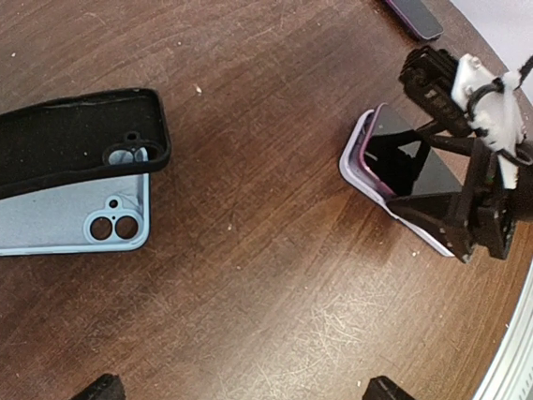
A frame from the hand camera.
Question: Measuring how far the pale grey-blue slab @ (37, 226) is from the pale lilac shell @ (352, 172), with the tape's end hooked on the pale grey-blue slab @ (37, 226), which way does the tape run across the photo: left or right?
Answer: Right

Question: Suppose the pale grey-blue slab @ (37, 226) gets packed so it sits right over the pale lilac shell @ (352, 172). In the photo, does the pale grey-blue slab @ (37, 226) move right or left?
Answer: Right

